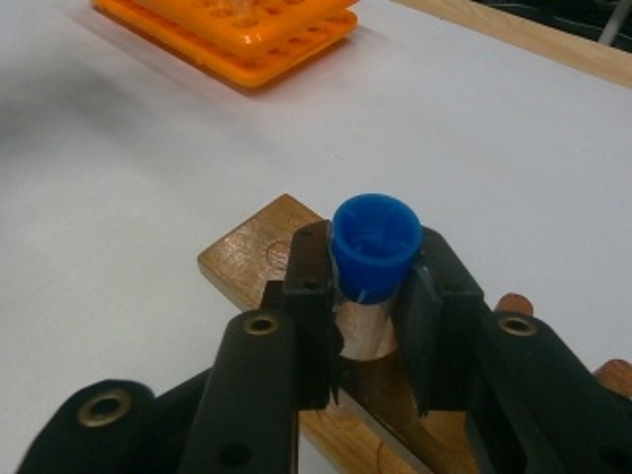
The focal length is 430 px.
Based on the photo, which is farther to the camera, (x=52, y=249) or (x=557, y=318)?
(x=52, y=249)

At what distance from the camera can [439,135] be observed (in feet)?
0.93

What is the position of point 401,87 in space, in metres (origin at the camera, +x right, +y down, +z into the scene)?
(0.064, -0.111, 0.317)

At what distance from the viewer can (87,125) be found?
0.962ft

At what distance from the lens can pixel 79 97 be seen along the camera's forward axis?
313 millimetres

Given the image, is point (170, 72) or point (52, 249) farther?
point (170, 72)

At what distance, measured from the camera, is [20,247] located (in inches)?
9.03

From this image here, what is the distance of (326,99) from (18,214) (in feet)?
0.68

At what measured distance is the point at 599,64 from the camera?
0.37 metres

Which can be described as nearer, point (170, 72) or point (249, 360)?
point (249, 360)

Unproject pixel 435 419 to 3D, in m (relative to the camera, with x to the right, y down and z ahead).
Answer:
(0.022, 0.034, 0.078)

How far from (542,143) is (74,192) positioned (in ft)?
0.96

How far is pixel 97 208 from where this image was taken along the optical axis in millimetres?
246

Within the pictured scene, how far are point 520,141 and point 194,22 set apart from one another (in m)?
0.23

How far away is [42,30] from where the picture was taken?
376 millimetres

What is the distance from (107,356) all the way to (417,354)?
0.16 m

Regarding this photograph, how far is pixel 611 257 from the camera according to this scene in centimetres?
22.1

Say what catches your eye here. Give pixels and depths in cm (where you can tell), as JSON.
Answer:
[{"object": "wooden block", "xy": [247, 251], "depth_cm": 12.0}, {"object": "blue-capped tube", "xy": [376, 245]}]
